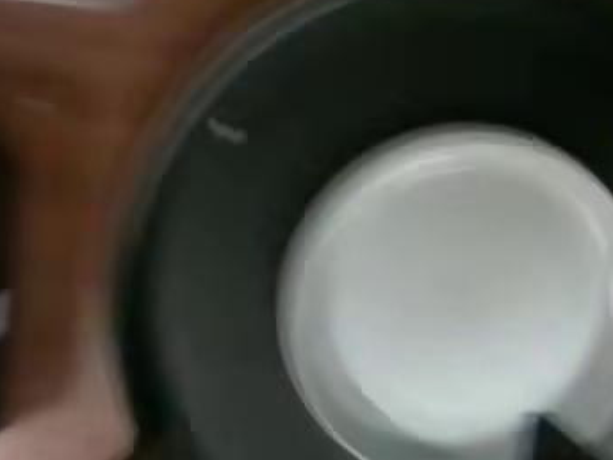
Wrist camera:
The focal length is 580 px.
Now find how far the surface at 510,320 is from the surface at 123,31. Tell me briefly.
245 millimetres

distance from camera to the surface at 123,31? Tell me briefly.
Estimated at 299 millimetres.

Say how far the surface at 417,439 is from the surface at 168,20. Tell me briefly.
I'd say 252 millimetres.

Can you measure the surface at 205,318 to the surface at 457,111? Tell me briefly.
Around 168 millimetres.

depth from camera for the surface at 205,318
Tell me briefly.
About 310 millimetres.

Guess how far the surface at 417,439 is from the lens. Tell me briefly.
Maybe 307 millimetres.

